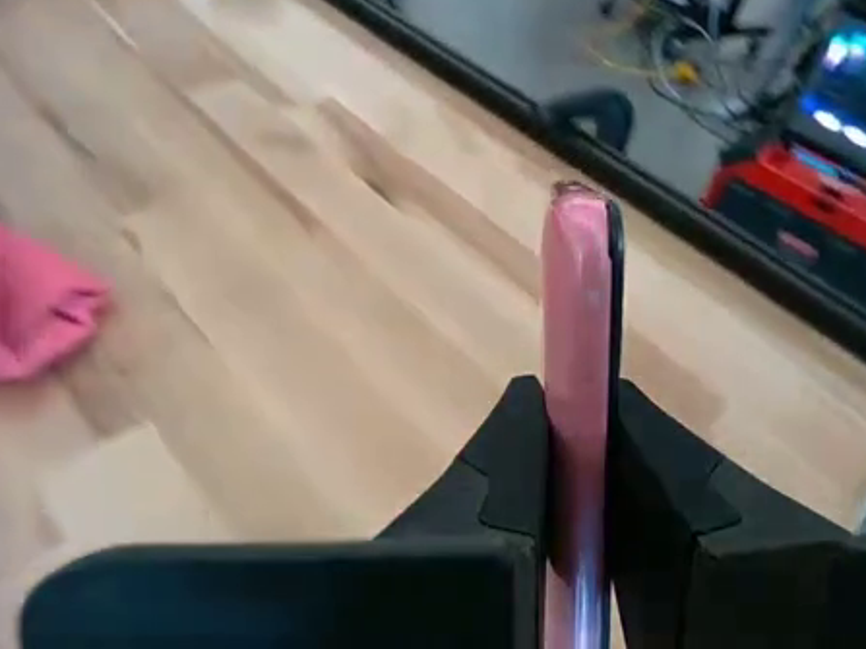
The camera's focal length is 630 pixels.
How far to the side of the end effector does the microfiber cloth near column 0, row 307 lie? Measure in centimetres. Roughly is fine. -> left 23
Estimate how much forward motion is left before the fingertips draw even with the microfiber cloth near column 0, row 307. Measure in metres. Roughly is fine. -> 0.15
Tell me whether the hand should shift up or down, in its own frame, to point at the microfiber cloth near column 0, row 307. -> down
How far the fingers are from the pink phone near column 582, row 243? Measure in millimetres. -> 45
